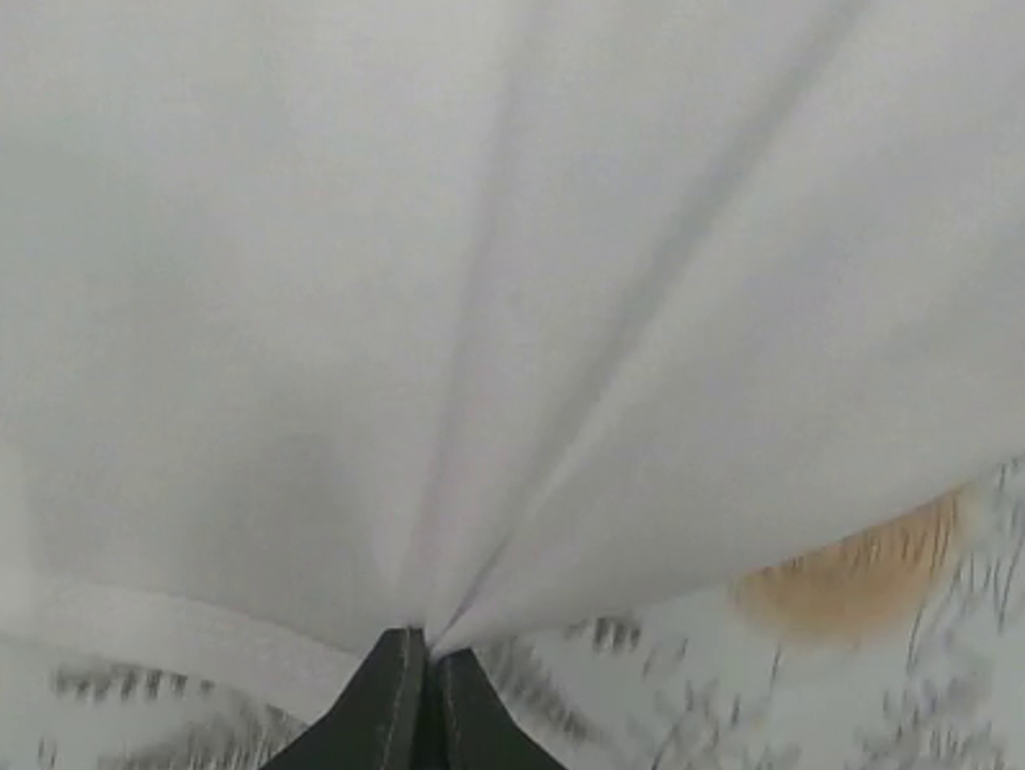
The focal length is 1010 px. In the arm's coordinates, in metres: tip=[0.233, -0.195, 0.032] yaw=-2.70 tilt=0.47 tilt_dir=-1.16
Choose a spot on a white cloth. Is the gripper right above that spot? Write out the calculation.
White cloth: at (328, 274)
Going straight down, the gripper lands at: (425, 604)
Gap right in the picture ≈ -0.015 m
Gap up in the picture ≈ 0.051 m
Picture right, in the arm's axes = (cos(yaw), sin(yaw)) = (cos(-2.70), sin(-2.70)) = (-0.904, -0.427)
Picture up, in the arm's axes = (-sin(yaw), cos(yaw)) = (0.427, -0.904)
Move = gap right × picture right + gap up × picture up = -0.015 × (-0.904, -0.427) + 0.051 × (0.427, -0.904) = (0.035, -0.040) m
New position = tip + move = (0.233, -0.195) + (0.035, -0.040) = (0.268, -0.235) m
Distance to move = √(0.035² + (-0.040)²) = 0.053 m
Lined up (within 0.02 m)? 0.053 ≥ 0.02, so no
